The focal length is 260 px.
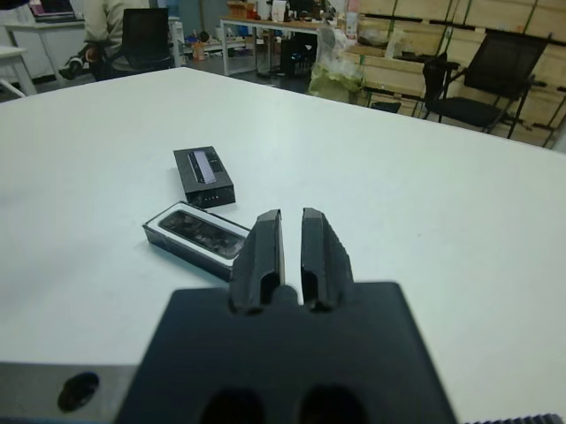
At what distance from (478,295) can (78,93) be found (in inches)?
33.26

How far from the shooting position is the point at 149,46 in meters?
1.859

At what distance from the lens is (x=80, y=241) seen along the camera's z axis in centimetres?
25.1

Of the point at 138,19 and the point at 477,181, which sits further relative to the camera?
the point at 138,19

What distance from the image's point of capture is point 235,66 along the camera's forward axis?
4.005m

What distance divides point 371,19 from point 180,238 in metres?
3.265

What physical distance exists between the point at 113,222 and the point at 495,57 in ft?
8.491

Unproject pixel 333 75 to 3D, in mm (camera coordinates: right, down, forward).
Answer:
(368, -1339, 2318)

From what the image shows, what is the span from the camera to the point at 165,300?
0.207 metres

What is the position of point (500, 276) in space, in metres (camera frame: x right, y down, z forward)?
(0.198, 0.047, 0.249)

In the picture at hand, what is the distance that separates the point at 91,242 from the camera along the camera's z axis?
25.1cm

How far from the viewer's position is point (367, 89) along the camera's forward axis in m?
2.572

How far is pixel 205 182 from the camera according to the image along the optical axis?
298 millimetres

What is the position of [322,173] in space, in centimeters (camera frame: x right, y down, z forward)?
(4.4, -7.8, 38.2)

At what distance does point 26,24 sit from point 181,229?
10.094 feet

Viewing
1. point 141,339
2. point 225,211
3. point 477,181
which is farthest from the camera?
point 477,181

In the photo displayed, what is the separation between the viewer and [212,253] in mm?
221

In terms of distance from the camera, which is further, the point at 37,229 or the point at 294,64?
the point at 294,64

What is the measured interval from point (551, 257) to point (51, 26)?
3134mm

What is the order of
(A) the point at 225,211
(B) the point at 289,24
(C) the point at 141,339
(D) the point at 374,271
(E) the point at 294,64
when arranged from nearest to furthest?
(C) the point at 141,339, (D) the point at 374,271, (A) the point at 225,211, (B) the point at 289,24, (E) the point at 294,64

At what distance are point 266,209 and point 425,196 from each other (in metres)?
0.213

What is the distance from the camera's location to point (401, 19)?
2.452 meters

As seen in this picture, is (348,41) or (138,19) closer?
(138,19)
